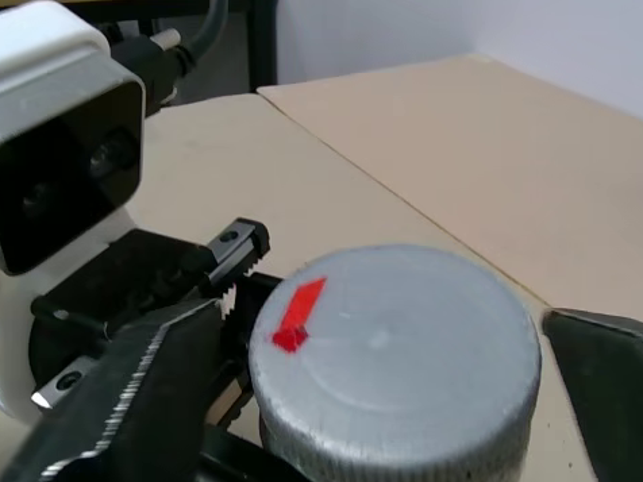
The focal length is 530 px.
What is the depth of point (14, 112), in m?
0.10
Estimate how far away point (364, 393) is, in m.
0.08
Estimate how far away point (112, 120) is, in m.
0.12
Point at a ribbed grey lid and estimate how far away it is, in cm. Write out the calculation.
Position in the image: (391, 362)
Edges: (251, 378), (540, 364)
Apparent size = √((540 - 251)² + (378 - 364)²) = 289 px
Real size ≈ 4.9 cm
Distance from the camera = focal length × real size / apparent size = 530 × 4.9 / 289 = 9.0 cm
